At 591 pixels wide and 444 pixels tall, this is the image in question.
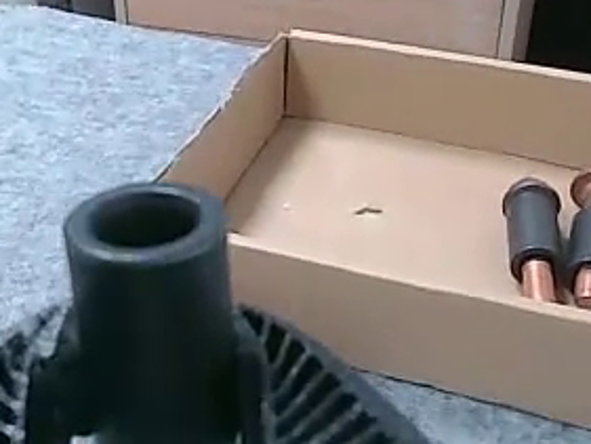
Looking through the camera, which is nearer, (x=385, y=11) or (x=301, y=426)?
(x=301, y=426)

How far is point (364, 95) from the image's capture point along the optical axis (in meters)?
0.419

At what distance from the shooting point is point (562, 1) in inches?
62.37

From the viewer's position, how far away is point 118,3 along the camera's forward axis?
1277mm

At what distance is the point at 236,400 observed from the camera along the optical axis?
0.407 feet

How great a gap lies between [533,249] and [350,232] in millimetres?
69

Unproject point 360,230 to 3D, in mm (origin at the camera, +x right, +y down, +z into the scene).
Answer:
(25, 3, 366)

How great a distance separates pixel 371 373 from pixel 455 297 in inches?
1.69

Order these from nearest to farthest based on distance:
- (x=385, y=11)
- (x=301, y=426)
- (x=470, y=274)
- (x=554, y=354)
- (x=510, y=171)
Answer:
(x=301, y=426)
(x=554, y=354)
(x=470, y=274)
(x=510, y=171)
(x=385, y=11)

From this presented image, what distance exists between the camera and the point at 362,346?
0.298 metres

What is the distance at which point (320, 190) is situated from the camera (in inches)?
15.26

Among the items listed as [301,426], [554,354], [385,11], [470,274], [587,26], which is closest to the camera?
[301,426]

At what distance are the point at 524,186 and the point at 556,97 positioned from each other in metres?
0.056

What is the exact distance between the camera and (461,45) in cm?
119.4

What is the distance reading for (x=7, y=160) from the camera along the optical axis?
0.400 meters

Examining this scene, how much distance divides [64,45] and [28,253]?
7.12 inches

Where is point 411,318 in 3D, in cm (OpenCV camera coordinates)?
(3.4, 2.8, 28.5)

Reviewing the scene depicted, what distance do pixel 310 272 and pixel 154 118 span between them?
6.68 inches

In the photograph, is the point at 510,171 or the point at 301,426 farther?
the point at 510,171

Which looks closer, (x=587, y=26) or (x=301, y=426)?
(x=301, y=426)

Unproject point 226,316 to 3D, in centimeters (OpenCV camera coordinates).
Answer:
(-0.9, 1.2, 11.8)

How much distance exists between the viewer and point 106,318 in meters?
0.111

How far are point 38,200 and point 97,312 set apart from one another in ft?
0.906
